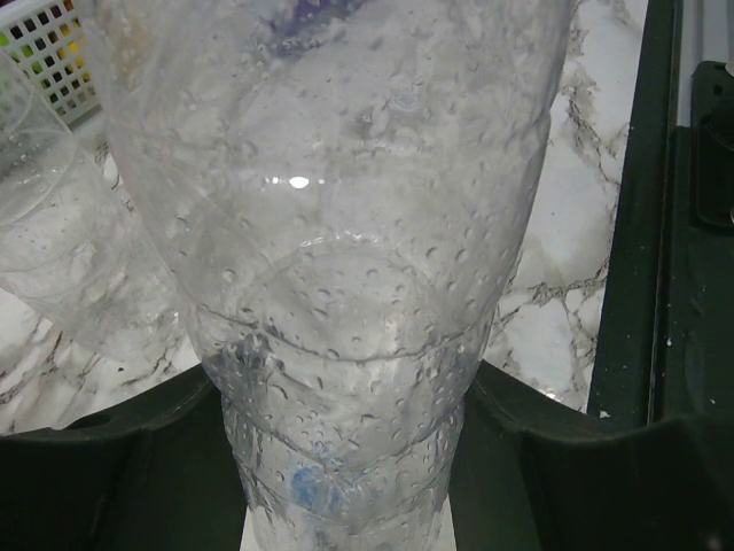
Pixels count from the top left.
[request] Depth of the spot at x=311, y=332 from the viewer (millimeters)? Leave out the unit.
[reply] 60
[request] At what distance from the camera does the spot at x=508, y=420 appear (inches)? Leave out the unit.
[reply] 3.0
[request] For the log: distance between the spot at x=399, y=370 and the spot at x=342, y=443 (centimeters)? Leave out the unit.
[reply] 1.7
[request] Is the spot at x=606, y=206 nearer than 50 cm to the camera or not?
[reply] Yes.
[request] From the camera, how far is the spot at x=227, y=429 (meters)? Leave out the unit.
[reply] 0.098
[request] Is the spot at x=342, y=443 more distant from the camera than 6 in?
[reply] No.
